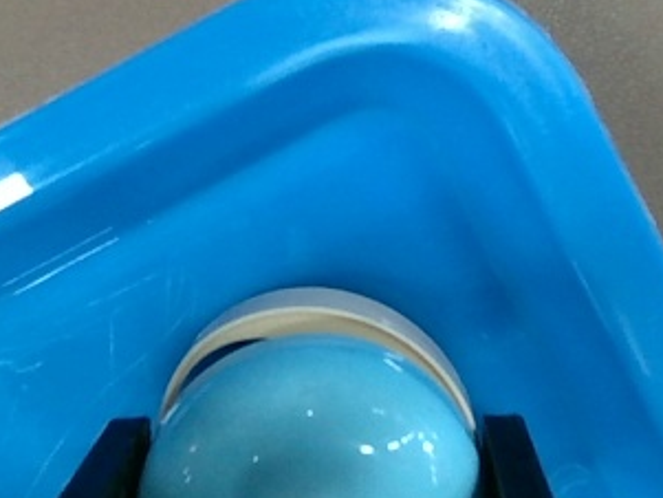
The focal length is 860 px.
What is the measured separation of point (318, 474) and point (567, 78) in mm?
70

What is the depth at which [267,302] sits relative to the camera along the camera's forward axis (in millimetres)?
160

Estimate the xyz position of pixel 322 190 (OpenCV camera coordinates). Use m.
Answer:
(-0.002, -0.011, 0.163)

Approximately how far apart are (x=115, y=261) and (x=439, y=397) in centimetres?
7.0

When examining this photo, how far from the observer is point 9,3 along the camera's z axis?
16.4cm

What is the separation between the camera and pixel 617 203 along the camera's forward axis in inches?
5.21

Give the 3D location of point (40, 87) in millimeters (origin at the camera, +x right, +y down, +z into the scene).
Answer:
(-57, -32, 167)

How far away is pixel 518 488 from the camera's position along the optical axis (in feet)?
0.434

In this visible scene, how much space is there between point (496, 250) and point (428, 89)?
1.45 inches

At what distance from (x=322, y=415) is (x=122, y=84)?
0.058m

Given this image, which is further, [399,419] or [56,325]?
[56,325]

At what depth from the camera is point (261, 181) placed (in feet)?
0.536

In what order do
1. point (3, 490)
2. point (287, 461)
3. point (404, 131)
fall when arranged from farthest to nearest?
point (3, 490) → point (404, 131) → point (287, 461)

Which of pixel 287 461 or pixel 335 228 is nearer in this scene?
pixel 287 461

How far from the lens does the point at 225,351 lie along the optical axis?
0.155 metres

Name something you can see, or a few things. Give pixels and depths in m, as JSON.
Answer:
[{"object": "blue bell", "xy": [313, 490], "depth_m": 0.127}]

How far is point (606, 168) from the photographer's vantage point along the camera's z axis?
0.131 meters

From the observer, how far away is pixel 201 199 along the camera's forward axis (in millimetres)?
164
